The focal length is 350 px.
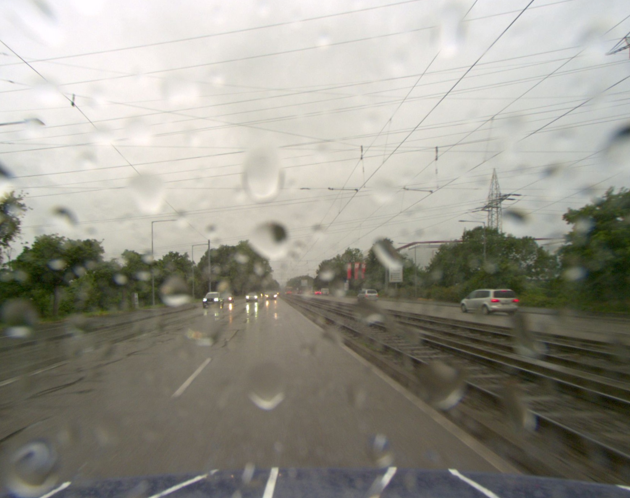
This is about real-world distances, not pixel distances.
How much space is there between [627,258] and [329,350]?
2158cm

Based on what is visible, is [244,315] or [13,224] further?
[244,315]

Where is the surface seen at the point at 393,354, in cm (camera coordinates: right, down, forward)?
(188, 266, 870)

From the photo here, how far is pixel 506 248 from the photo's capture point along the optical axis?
168 feet

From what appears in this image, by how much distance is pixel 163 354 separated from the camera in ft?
28.7

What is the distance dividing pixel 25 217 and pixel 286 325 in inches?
570

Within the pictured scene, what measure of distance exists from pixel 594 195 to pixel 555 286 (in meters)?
26.2

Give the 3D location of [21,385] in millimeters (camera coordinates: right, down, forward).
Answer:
(-5693, 2607, 5783)

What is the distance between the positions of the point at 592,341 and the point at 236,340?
37.7ft

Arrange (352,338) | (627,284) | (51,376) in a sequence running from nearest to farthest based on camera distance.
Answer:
1. (51,376)
2. (352,338)
3. (627,284)

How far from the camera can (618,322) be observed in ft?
65.9

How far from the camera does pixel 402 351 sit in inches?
397

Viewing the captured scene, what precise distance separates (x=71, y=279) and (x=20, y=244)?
292 cm

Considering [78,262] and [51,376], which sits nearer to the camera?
[51,376]

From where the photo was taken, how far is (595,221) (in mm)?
24130

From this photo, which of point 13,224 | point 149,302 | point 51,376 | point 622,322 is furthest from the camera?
point 149,302

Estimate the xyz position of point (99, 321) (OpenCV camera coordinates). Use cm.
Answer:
(-1214, 403, 1778)

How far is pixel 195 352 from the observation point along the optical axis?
9.14m

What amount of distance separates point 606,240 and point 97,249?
2878 centimetres

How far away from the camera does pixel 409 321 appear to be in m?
19.3

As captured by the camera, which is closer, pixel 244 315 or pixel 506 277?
pixel 244 315

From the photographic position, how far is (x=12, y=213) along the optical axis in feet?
54.0

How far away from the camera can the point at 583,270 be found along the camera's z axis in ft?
83.0
